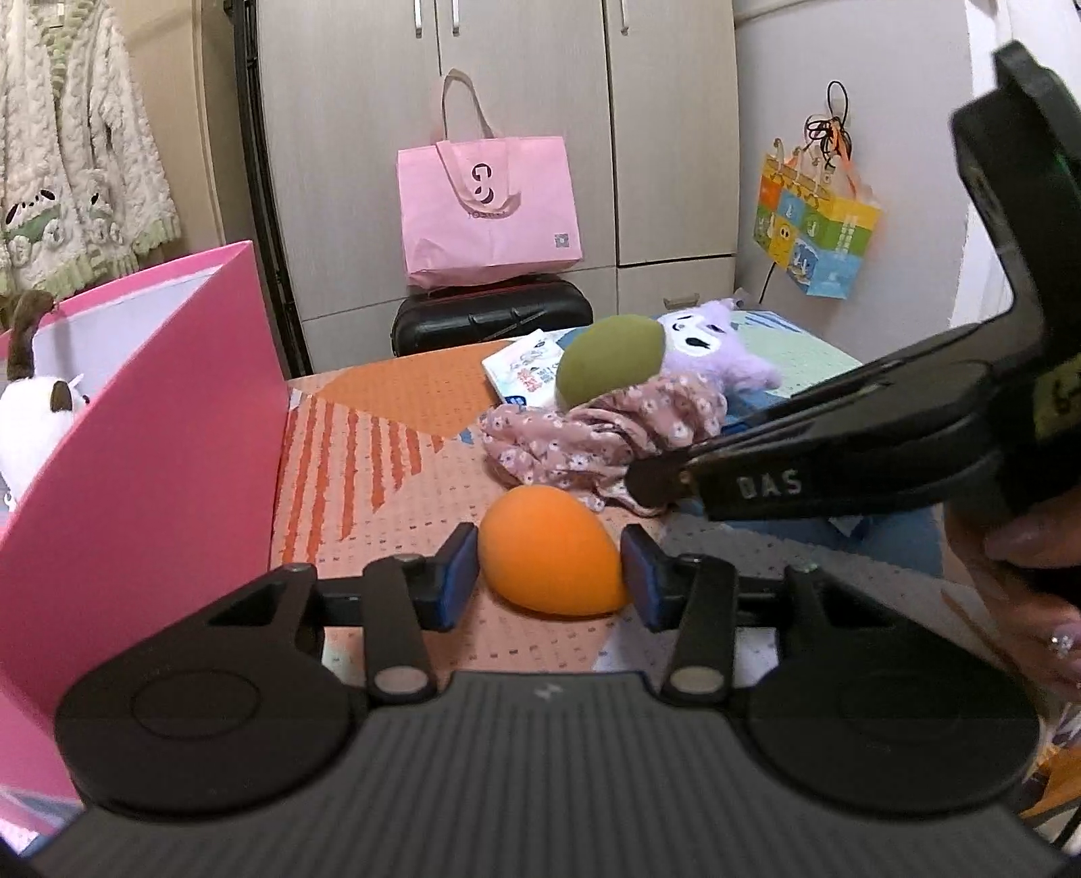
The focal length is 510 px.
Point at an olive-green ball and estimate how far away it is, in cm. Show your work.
Pixel: (621, 352)
Opposite edges: (556, 374), (664, 335)
Span in pixels = √((664 − 556)² + (374 − 335)²) = 115 px
Actual span ≈ 4.9 cm
Depth = focal length × actual span / span in pixels = 510 × 4.9 / 115 = 21.7 cm
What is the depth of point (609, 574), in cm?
14.2
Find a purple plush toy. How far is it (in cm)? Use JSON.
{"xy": [700, 336], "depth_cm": 26.5}
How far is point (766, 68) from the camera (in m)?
0.871
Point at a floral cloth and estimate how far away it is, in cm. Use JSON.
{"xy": [583, 449], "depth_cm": 19.2}
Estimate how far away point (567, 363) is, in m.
0.215
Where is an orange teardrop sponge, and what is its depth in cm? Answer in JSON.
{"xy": [549, 556], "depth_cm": 13.9}
